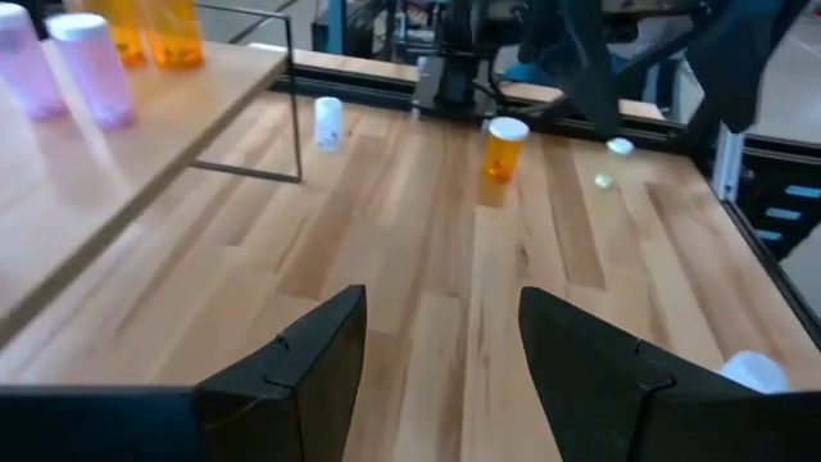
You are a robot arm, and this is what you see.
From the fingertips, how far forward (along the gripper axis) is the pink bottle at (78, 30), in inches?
Estimated 6.0 in.

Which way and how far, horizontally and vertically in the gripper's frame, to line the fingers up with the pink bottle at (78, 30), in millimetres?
You'd move 194 mm to the left and 84 mm up.

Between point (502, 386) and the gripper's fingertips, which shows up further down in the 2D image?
Point (502, 386) is further down in the 2D image.

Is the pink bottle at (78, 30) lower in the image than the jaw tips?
No.

